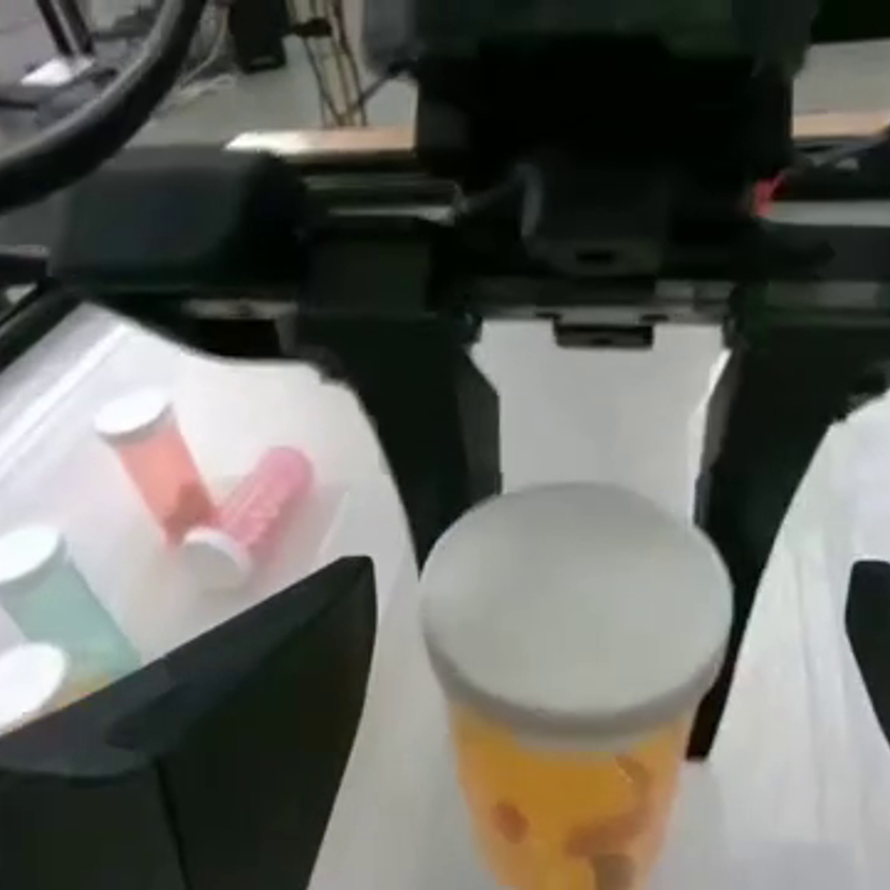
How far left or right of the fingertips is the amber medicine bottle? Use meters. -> 0.006 left
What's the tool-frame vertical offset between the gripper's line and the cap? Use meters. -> 0.002 down
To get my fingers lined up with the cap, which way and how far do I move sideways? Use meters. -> 0.006 left
